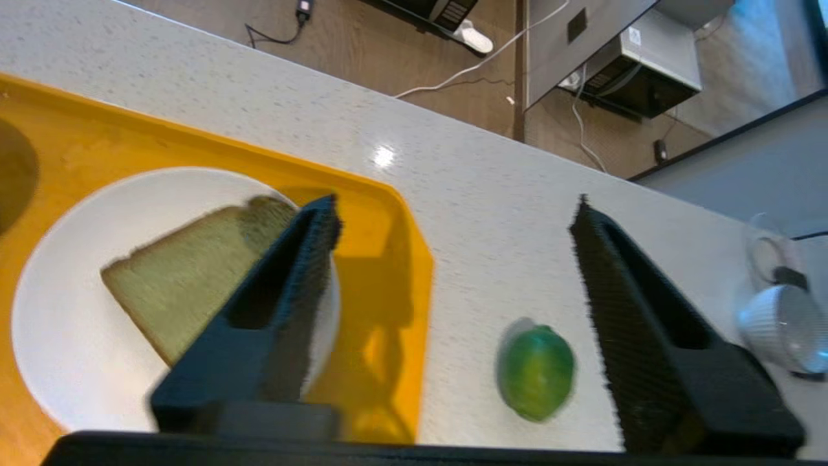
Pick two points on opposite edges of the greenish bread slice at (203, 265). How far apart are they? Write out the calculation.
True span ≈ 12.8 cm
Endpoints: (133, 321), (283, 202)
Span in the image = √((283 - 133)² + (321 - 202)²) = 191 px
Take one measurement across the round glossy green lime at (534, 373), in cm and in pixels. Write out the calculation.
True span ≈ 8.0 cm
Endpoints: (513, 410), (557, 333)
Span in the image = √((557 - 513)² + (410 - 333)²) = 89 px
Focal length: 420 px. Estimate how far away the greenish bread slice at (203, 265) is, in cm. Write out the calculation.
Depth = focal length × true span / span in the image = 420 × 12.8 / 191 = 28.1 cm
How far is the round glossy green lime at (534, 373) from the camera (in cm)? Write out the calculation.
Depth = focal length × true span / span in the image = 420 × 8.0 / 89 = 37.8 cm
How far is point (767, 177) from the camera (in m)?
0.837
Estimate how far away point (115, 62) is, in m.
0.332
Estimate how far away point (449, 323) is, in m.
0.395
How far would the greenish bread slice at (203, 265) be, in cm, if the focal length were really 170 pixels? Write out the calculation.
Depth = focal length × true span / span in the image = 170 × 12.8 / 191 = 11.4 cm
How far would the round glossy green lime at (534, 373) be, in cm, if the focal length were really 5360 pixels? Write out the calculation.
Depth = focal length × true span / span in the image = 5360 × 8.0 / 89 = 481.8 cm
